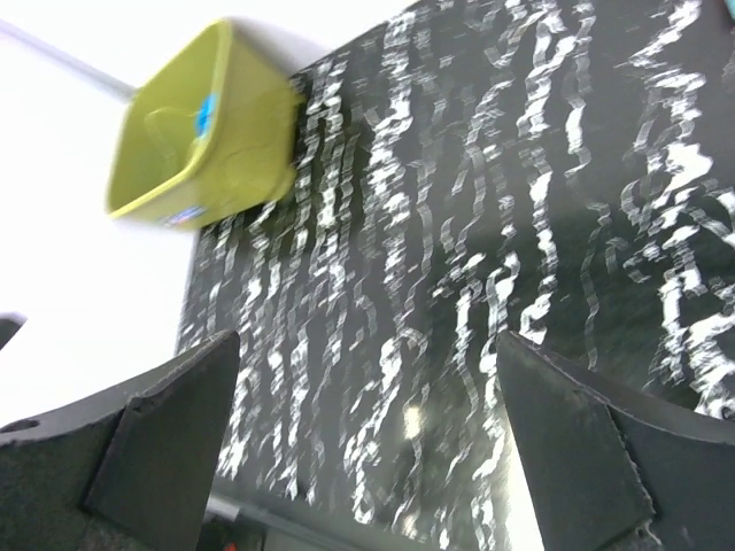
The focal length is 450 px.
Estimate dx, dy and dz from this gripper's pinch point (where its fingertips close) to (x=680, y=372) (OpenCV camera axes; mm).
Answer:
(241, 52, 196)

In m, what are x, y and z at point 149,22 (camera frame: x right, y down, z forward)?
(-0.366, -0.425, 0.731)

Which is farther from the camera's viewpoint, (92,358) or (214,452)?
(92,358)

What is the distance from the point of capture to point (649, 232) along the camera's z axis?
1.252ft

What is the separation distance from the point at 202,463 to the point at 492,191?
0.441 m

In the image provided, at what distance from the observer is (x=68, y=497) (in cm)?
6.6

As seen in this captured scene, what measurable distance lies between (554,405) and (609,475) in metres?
0.025

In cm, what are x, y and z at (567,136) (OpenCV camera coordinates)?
(19.7, -14.6, 45.0)

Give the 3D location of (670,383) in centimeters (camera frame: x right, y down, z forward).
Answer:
(23.3, 8.1, 34.8)

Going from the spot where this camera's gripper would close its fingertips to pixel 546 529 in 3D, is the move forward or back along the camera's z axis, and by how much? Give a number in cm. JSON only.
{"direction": "back", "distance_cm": 3.9}

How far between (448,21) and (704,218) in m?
0.416

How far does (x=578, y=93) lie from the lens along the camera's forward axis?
454 mm

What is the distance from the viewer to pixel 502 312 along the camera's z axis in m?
0.452

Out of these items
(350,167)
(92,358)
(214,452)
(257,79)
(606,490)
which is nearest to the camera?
(606,490)

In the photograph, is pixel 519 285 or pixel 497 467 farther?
pixel 519 285

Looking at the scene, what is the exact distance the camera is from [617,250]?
0.396m

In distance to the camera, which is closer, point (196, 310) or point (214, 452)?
point (214, 452)

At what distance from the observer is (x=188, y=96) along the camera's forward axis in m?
0.879

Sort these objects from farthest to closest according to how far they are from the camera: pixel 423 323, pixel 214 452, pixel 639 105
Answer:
pixel 423 323
pixel 639 105
pixel 214 452

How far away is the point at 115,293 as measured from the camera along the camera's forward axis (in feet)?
2.781

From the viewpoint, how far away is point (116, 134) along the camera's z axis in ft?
2.885

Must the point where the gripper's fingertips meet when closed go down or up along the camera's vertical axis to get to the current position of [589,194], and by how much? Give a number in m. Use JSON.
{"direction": "up", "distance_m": 0.101}

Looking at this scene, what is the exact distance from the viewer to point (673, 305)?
358 millimetres

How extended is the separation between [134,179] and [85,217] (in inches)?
4.71

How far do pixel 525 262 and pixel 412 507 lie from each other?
0.918 feet

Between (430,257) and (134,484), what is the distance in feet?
1.520

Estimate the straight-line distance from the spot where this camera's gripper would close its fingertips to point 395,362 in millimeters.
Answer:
385
